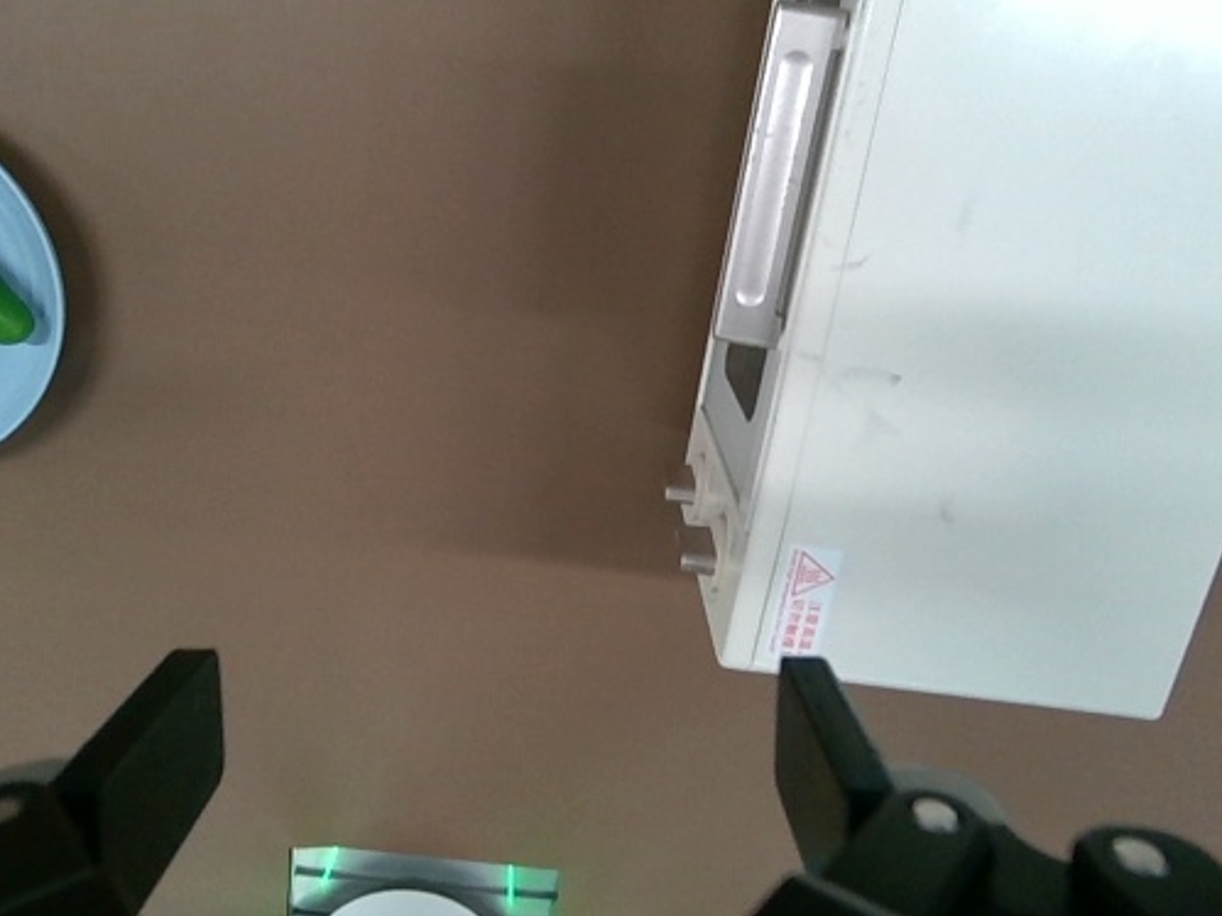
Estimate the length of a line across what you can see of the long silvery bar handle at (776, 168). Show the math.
Physical size ≈ 13.2 cm
Edge pixels: (740, 341), (812, 5)
Size in the image = sqrt((812 - 740)^2 + (341 - 5)^2) = 344 px
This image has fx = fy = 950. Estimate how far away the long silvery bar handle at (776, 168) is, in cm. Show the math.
Depth = focal length * physical size / size in the image = 950 * 13.2 / 344 = 36.5 cm
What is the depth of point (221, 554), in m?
0.615
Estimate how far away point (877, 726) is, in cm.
66.5
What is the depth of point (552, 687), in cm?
64.9
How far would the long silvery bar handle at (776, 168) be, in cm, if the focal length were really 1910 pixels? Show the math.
Depth = focal length * physical size / size in the image = 1910 * 13.2 / 344 = 73.3 cm
